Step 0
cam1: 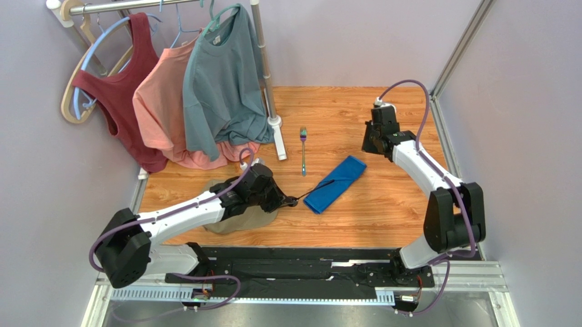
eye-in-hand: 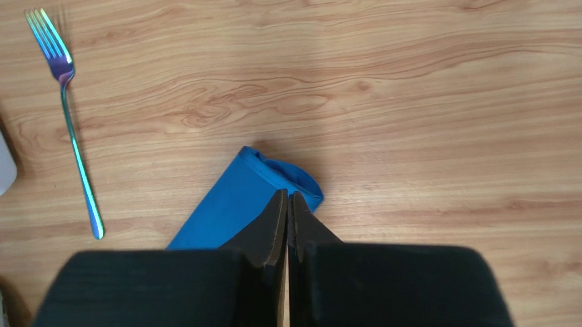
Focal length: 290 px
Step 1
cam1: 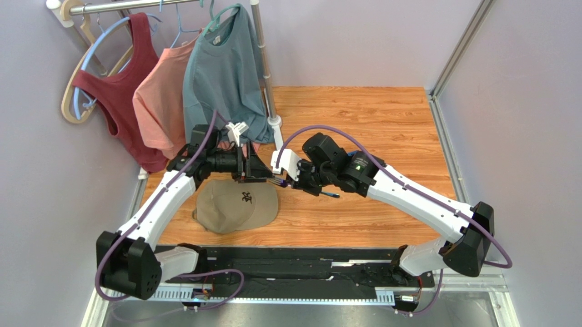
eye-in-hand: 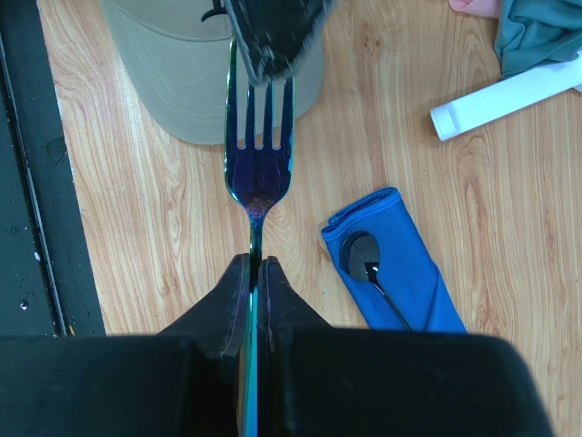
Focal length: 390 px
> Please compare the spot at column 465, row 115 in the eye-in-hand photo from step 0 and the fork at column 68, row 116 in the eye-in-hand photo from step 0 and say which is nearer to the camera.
spot at column 465, row 115 in the eye-in-hand photo from step 0
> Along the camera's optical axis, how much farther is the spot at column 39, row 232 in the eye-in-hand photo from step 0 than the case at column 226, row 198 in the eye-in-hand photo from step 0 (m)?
0.058
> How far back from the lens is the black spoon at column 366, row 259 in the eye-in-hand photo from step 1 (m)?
0.356
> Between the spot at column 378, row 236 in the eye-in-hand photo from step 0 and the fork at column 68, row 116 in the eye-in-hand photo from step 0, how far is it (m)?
0.308
